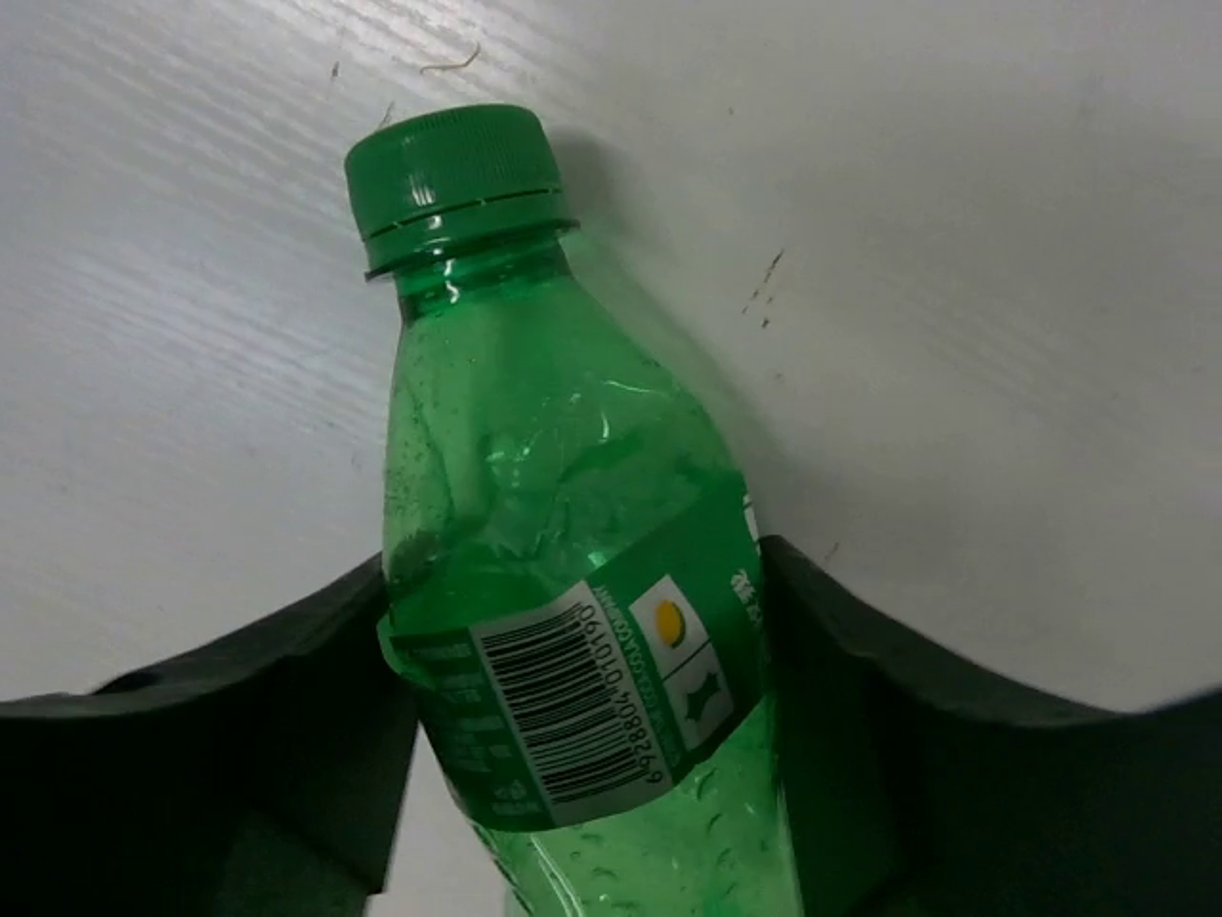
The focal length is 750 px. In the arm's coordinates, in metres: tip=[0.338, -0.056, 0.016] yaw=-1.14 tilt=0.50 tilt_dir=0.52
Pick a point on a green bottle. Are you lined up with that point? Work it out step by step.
Green bottle: pixel (569, 625)
Spot straight below the gripper: (598, 549)
Offset right in the picture ~ 0.002 m
Offset up in the picture ~ 0.019 m, ignoring height (the point only appears below the landing spot because of the viewpoint)
Picture right, in the arm's axes = (cos(yaw), sin(yaw)) = (cos(-1.14), sin(-1.14)) = (0.418, -0.909)
Picture up, in the arm's axes = (-sin(yaw), cos(yaw)) = (0.909, 0.418)
Move = offset right * picture right + offset up * picture up = 0.002 * (0.418, -0.909) + 0.019 * (0.909, 0.418) = (0.018, 0.006) m
Target = tip + move = (0.338, -0.056) + (0.018, 0.006) = (0.356, -0.050) m
Length of the move = sqrt(0.018**2 + 0.006**2) = 0.019 m
Lined up (within 0.02 m)? 0.019 < 0.02, so yes
